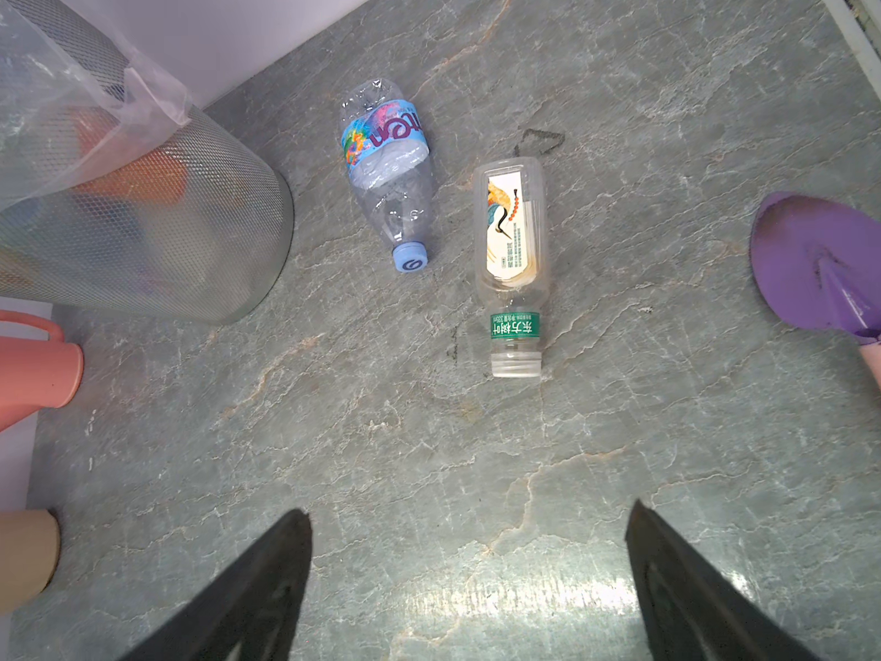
[request] L/R offset to the bottle @ (384,139) from the tips? Use inches. Return JSON. Positive means right.
[reply] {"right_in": -3.3}
[request] How far up or down in the gripper frame must the TCP shift to be aligned with the bottle @ (384,139)? Use inches. Return JSON. Positive means up.
[reply] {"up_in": 2.9}
[request] Tell me how far into the scene the bottle @ (384,139) sits, measured from the camera. Use inches. Return JSON.
[reply] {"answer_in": 14.3}
